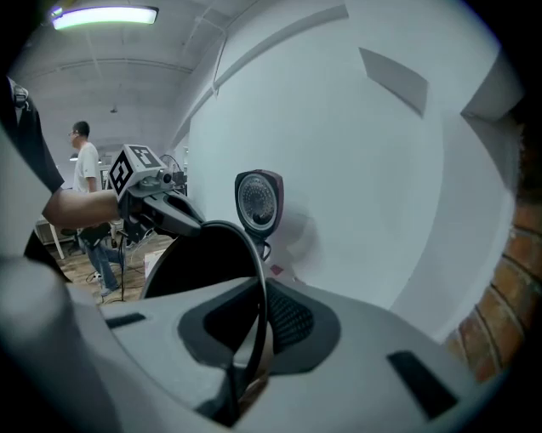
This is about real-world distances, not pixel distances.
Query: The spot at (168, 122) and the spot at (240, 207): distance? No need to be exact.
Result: 4.52 meters
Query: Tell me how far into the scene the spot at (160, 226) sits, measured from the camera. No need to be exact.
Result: 0.16 meters
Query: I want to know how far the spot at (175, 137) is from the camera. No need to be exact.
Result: 2.47 meters
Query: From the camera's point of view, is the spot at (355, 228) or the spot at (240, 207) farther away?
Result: the spot at (240, 207)
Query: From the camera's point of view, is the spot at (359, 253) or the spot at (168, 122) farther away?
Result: the spot at (168, 122)
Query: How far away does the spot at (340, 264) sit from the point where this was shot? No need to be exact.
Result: 0.44 meters
